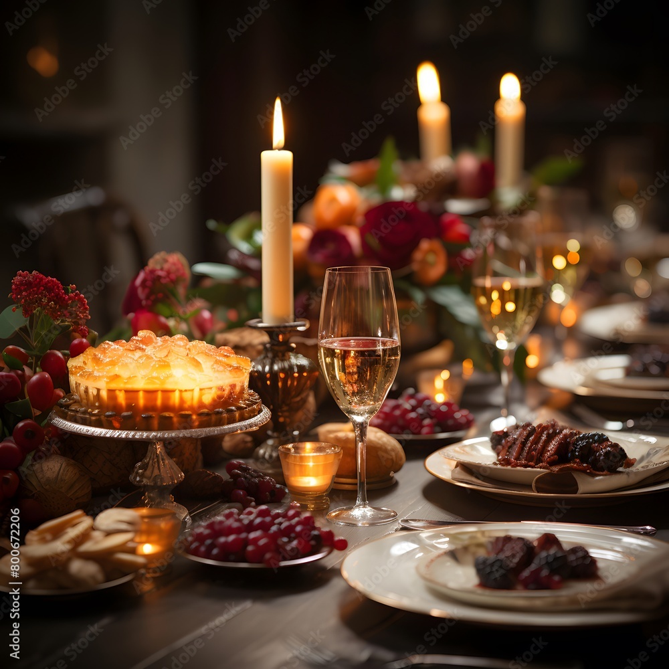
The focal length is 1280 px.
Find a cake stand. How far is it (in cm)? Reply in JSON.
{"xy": [158, 456], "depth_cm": 113.4}
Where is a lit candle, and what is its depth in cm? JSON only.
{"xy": [276, 228], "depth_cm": 128.5}
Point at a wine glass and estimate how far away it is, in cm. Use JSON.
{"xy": [358, 362], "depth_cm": 112.8}
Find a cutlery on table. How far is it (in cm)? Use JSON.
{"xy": [443, 524], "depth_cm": 108.3}
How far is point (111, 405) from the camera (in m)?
1.087
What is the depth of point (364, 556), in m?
0.988
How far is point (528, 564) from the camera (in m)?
0.948
